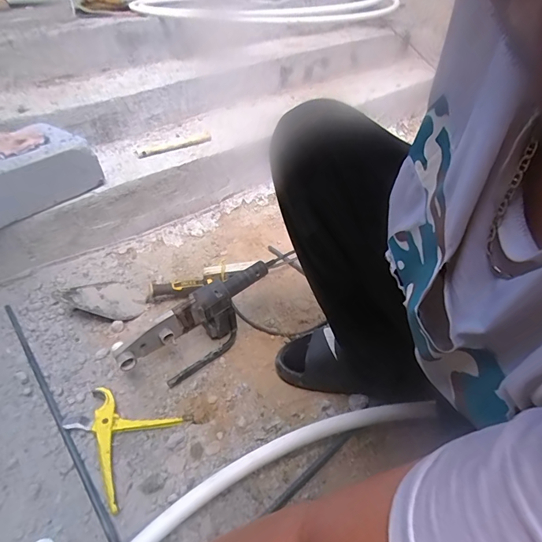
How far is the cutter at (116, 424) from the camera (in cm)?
61.1
